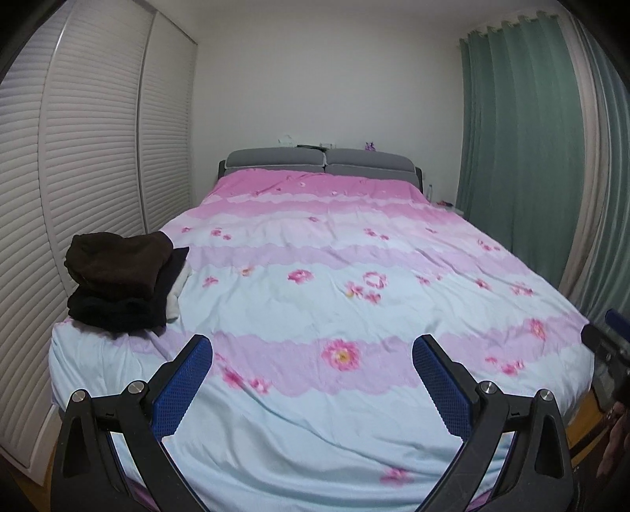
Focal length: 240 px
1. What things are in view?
Bed, folded clothes, louvered doors, curtains, headboard, gripper jaws
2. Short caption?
A robot gripper faces a bed with a floral cover and a stack of folded dark clothes on it.
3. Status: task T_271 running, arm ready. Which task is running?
T_271
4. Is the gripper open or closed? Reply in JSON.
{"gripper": "open"}
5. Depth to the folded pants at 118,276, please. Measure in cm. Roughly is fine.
Approximately 38 centimeters.
